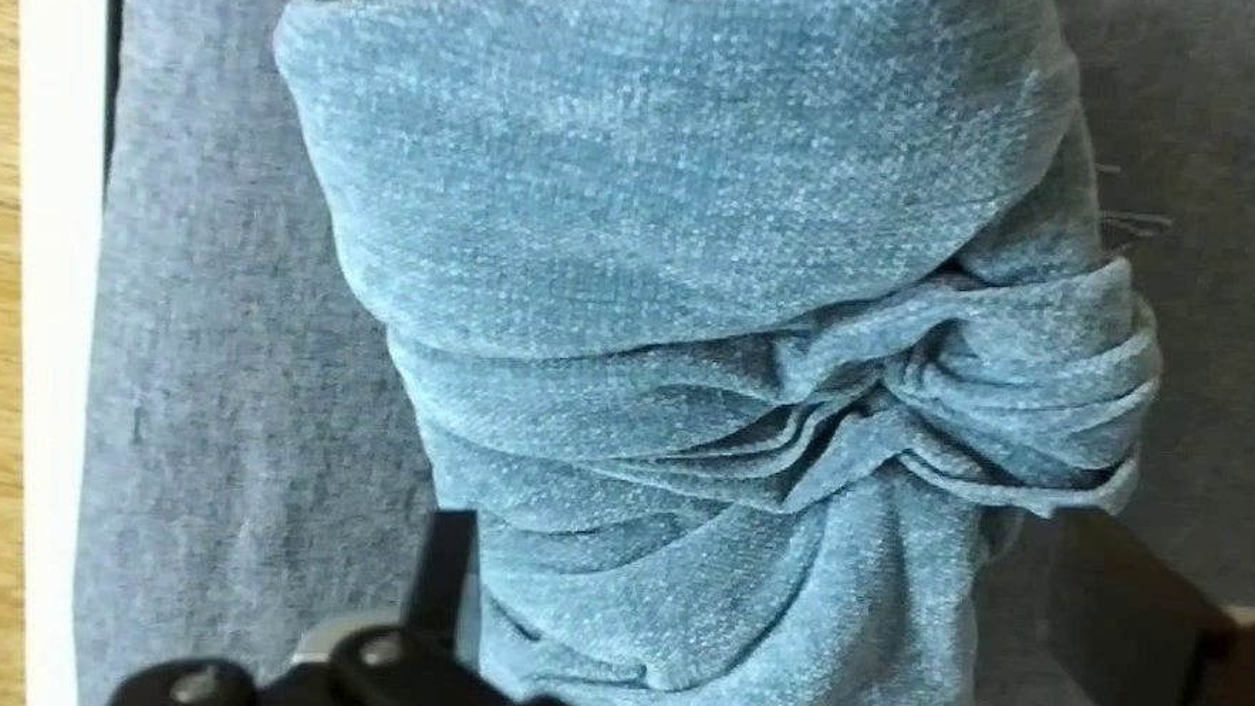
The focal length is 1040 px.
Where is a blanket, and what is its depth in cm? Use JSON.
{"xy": [701, 169], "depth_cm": 31.5}
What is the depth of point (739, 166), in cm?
30.9
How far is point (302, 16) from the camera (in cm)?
33.4
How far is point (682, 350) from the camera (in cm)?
38.4
